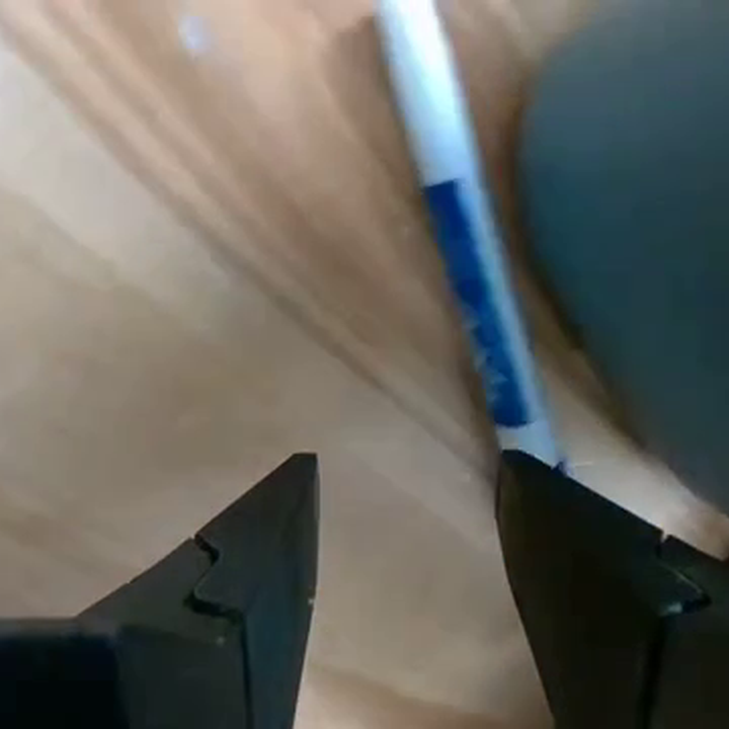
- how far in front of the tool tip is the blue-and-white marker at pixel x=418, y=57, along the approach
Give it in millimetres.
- 32 mm.
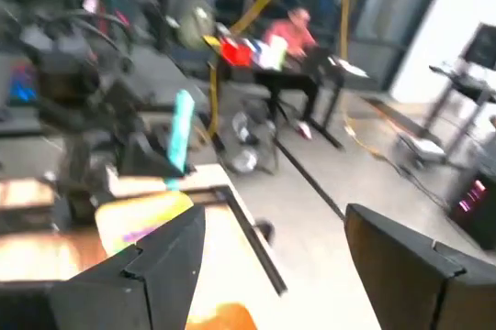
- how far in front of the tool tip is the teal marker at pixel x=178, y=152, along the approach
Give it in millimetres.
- 254 mm.
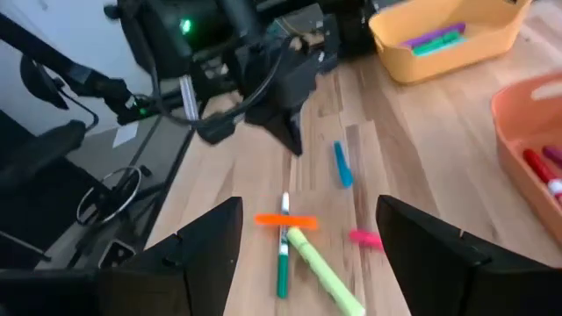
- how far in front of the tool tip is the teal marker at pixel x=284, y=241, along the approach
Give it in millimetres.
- 185 mm.
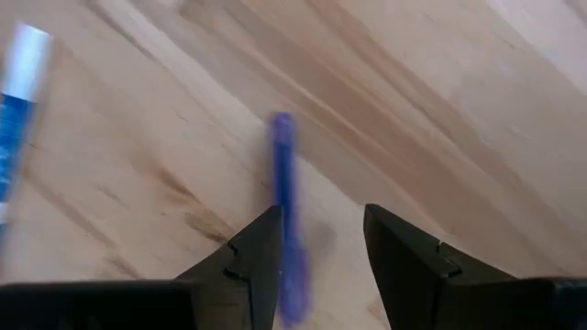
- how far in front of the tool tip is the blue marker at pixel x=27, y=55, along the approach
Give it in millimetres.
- 51 mm.
